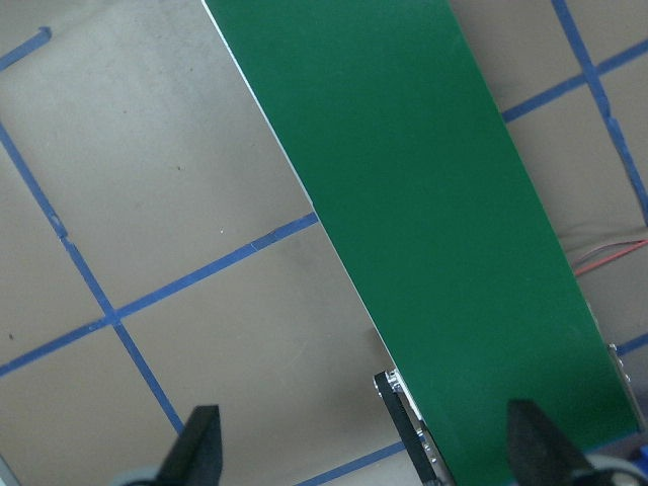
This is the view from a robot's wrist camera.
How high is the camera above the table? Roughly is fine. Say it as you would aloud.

Forty-two centimetres.

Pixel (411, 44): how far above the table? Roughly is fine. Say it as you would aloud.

Seven centimetres.

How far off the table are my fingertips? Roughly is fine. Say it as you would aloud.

Twenty-seven centimetres.

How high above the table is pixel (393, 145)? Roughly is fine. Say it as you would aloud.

Seven centimetres.

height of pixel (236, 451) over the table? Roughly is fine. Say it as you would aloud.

Zero centimetres.

